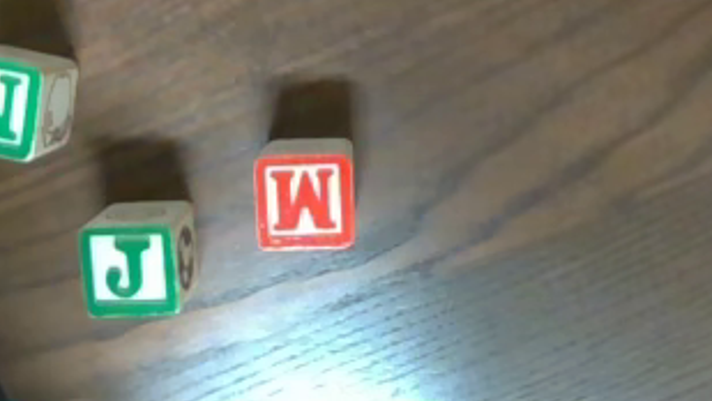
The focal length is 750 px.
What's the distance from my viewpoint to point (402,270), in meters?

~0.274 m.

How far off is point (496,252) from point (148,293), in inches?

~4.8 in.

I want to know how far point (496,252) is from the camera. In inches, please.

~10.7 in.

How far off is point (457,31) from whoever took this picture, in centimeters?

~25.4 cm.

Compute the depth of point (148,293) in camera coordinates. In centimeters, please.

~24.4 cm.

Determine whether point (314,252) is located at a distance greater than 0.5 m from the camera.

No.

